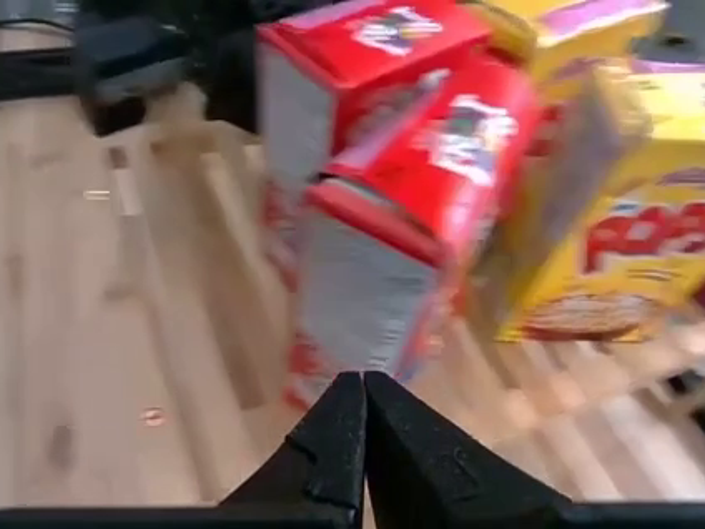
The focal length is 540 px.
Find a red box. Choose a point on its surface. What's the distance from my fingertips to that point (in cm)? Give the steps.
Where the fingertips would meet: at (370, 393), depth ≈ 10.9 cm
Red box: at (403, 207), depth ≈ 12.7 cm
Ahead = object depth - fingertip depth = 12.7 - 10.9 = 1.8 cm
Right of the fingertips ≈ 1.0 cm
Down from the fingertips ≈ -4.1 cm
Straight-line distance = sqrt(ahead^2 + right^2 + down^2) = sqrt(1.8^2 + 1.0^2 + (-4.1)^2) = 4.6 cm
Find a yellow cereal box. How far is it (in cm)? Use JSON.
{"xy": [699, 142], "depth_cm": 16.3}
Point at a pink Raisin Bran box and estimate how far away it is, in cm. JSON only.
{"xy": [351, 55], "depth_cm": 16.1}
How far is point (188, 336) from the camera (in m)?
0.249
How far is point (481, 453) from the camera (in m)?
0.070
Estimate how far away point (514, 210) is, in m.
0.230
